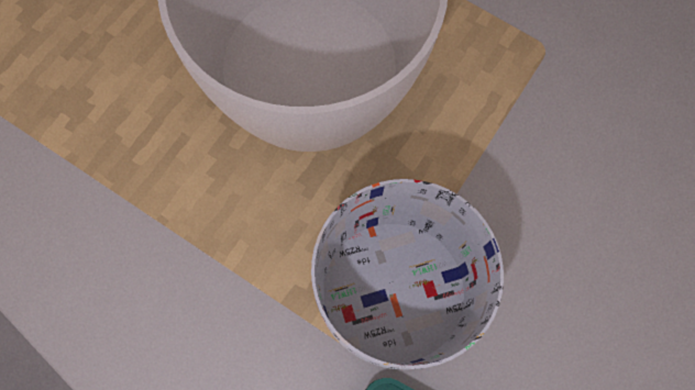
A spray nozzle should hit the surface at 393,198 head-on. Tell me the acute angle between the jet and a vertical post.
88°
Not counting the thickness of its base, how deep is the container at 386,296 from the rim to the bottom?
82 mm
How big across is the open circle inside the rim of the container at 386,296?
109 mm
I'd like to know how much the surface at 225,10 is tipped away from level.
75°
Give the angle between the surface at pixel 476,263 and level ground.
87°
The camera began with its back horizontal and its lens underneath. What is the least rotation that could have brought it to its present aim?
18°
